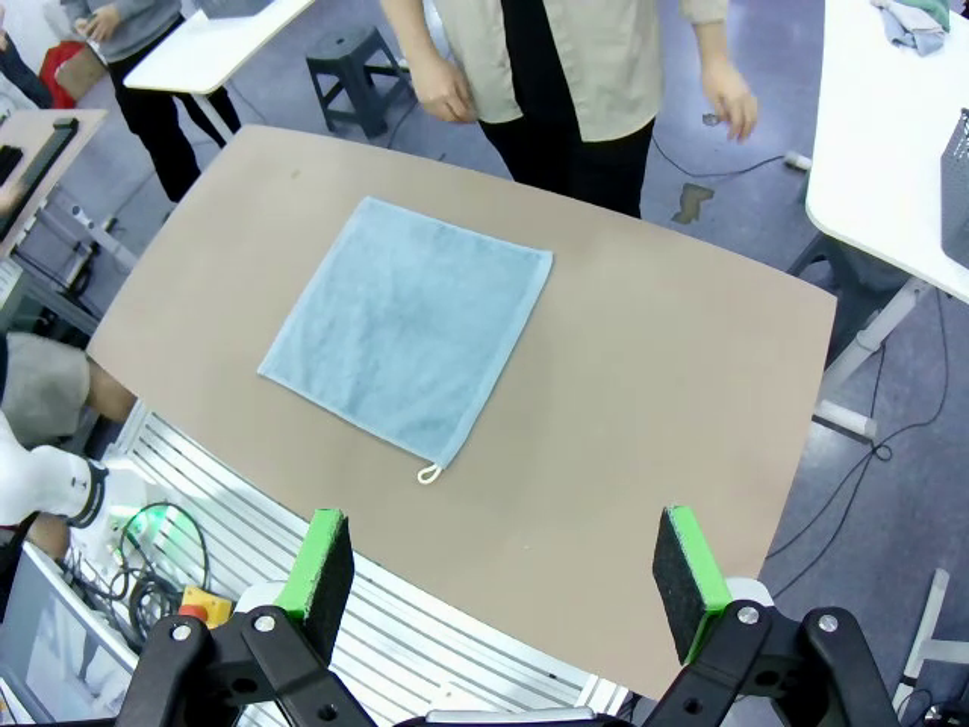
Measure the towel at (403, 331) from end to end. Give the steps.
Real span ≈ 33.5 cm
Edges: (351, 423), (462, 229)
Apparent span = sqrt((462 - 351)^2 + (423 - 229)^2) = 224 px
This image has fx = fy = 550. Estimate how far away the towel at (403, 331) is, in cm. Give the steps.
Distance = focal length * real span / apparent span = 550 * 33.5 / 224 = 82.3 cm
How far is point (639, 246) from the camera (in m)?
0.765
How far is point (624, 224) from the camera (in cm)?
78.3
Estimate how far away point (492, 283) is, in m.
0.778
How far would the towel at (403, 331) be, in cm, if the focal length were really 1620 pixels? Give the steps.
Distance = focal length * real span / apparent span = 1620 * 33.5 / 224 = 242.3 cm
